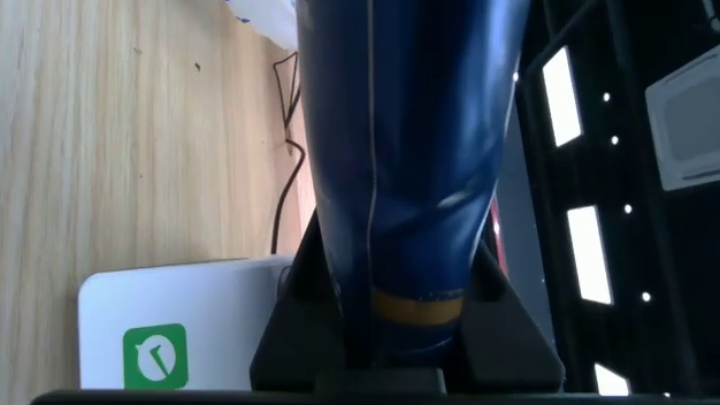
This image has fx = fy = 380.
### So how far away from us is the white scanner box located at (x=175, y=302) in this picture in centimetres? Round it.
10

### So how far away from us is the spot at pixel (x=244, y=115) in this picture in centimetres? Round it.
29

### So how far away from us is the spot at pixel (x=276, y=369) in this picture in centimetres? Round it.
6

### So how far away from us is the spot at pixel (x=15, y=293) in this picture in centimetres? Round it.
9

